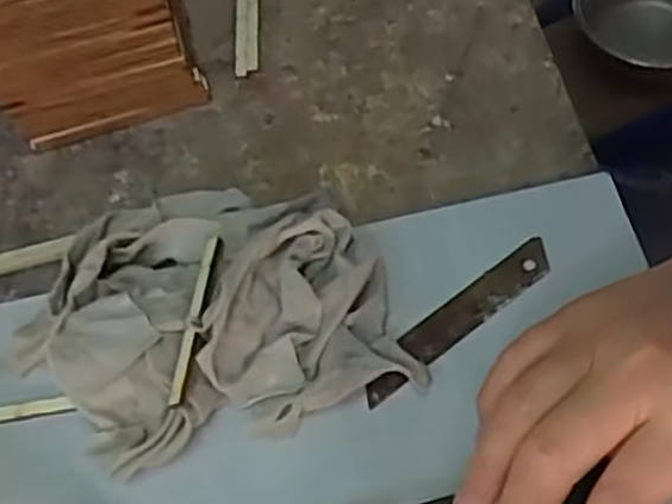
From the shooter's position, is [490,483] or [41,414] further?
[41,414]

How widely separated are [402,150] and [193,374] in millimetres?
161

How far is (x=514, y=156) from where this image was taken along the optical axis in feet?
1.328

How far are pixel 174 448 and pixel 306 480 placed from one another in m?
0.053

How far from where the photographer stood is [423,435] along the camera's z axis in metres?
0.322

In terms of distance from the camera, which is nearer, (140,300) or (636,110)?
(140,300)

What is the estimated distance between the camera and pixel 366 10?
1.568 feet

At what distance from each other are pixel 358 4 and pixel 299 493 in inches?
11.30

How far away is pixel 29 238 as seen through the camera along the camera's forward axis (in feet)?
1.383

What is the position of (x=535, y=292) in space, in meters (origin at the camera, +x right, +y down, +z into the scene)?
(0.086, 0.017, 0.345)

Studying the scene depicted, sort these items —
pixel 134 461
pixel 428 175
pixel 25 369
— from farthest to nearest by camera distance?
pixel 428 175 → pixel 25 369 → pixel 134 461

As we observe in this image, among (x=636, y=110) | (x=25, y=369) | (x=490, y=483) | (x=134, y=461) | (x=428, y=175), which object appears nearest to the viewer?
(x=490, y=483)

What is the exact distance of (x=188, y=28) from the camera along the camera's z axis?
1.597 ft

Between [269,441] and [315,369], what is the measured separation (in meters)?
0.034

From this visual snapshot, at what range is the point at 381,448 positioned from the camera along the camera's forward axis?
322 mm

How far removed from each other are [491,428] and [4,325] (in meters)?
0.220

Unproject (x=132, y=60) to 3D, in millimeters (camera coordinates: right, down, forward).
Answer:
(-95, -91, 421)

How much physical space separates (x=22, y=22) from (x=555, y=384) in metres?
0.281

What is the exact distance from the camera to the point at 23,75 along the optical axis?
0.414 meters

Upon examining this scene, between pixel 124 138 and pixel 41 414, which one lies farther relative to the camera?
pixel 124 138

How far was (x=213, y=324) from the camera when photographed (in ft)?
1.075

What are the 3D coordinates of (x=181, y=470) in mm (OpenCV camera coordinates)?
(-60, 85, 326)

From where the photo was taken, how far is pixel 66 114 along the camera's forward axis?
439mm
